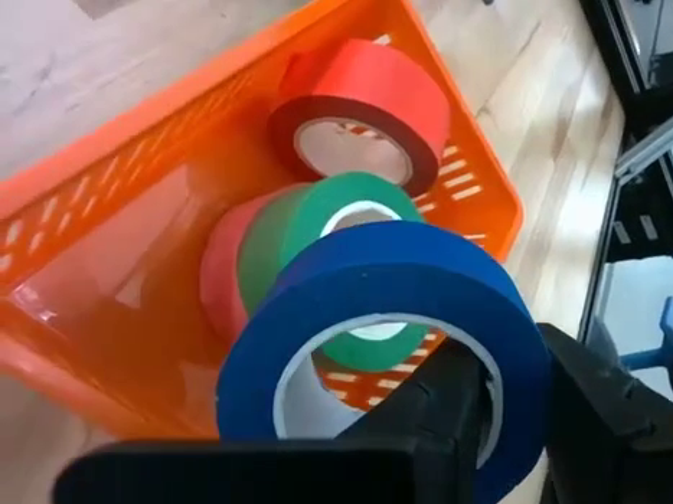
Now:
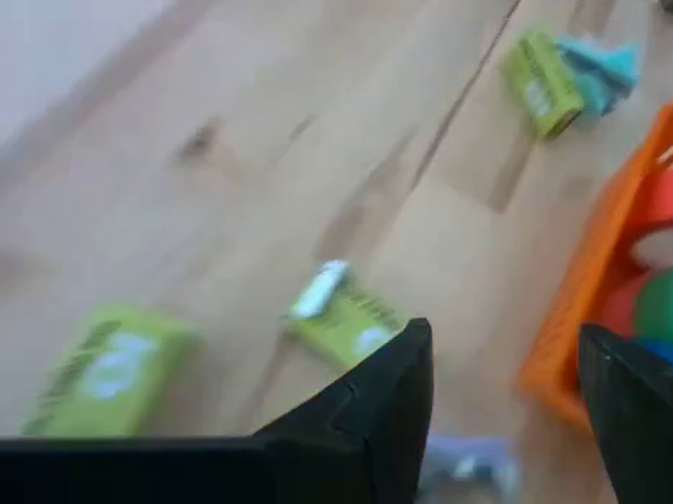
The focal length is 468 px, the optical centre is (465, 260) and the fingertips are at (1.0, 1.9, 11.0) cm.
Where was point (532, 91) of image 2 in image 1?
out of view
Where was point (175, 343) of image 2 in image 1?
out of view
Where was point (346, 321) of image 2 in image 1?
out of view
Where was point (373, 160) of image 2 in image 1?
out of view
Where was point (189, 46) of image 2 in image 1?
out of view
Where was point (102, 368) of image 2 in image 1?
out of view
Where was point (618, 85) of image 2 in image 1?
out of view
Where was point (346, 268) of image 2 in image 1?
out of view
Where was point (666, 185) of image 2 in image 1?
[350, 52]
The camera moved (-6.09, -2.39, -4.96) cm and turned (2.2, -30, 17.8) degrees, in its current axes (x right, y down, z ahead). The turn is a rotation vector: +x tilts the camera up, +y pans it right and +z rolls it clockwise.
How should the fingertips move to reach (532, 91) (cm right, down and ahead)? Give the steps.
Match in image 1: out of view, so can't triangulate
Estimated depth ≈ 25.2 cm
Right of the camera = (x - centre x) × depth / focal length = (532 - 465) × 25.2 / 468 = 3.6 cm
Down from the camera = (y - centre y) × depth / focal length = (91 - 260) × 25.2 / 468 = -9.1 cm
From the fingertips = (right, down, depth) - fingertips = (3.6, -9.1, 25.2) - (1.0, 1.9, 11.0) = (2.6, -11.0, 14.2) cm
Is that point where the fingertips would close? no
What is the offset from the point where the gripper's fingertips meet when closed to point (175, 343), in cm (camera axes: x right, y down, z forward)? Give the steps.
Match in image 1: out of view, so can't triangulate
Estimated depth ≈ 15.9 cm
Right of the camera = (x - centre x) × depth / focal length = (175 - 465) × 15.9 / 468 = -9.9 cm
Down from the camera = (y - centre y) × depth / focal length = (343 - 260) × 15.9 / 468 = 2.8 cm
From the fingertips = (right, down, depth) - fingertips = (-9.9, 2.8, 15.9) - (1.0, 1.9, 11.0) = (-10.9, 0.9, 4.9) cm
Is that point where the fingertips would close? no
